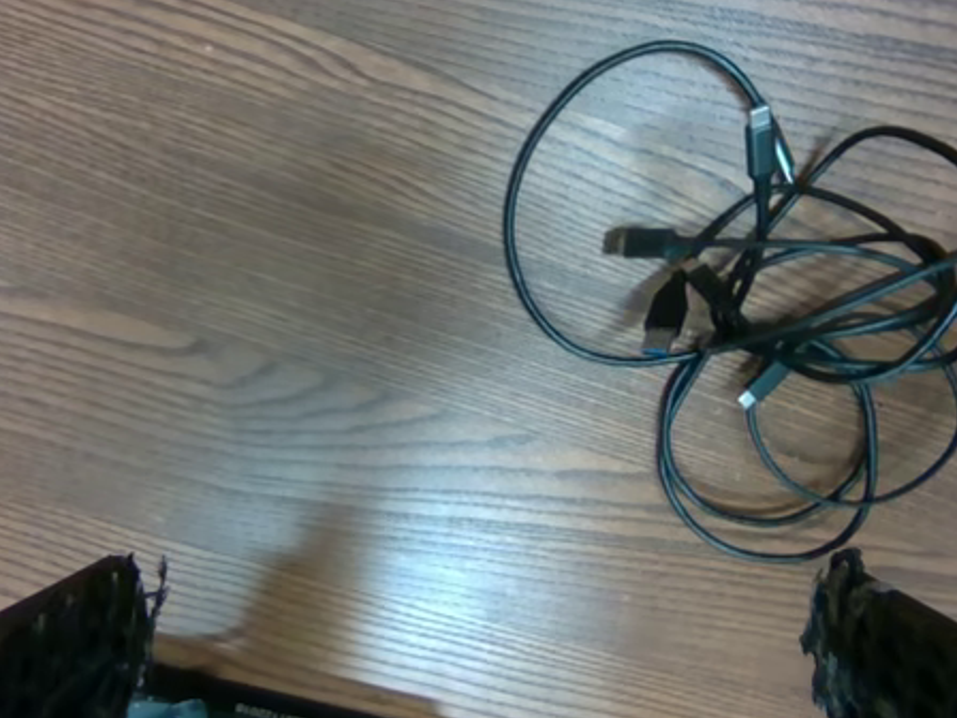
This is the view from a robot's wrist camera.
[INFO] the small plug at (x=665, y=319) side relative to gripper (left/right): Right.
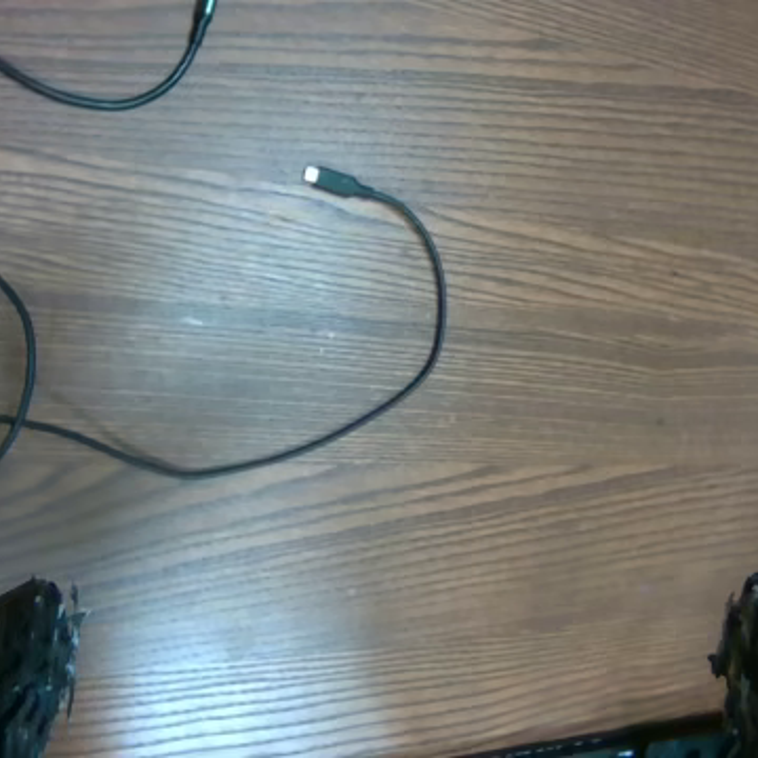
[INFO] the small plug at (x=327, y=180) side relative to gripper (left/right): Left.
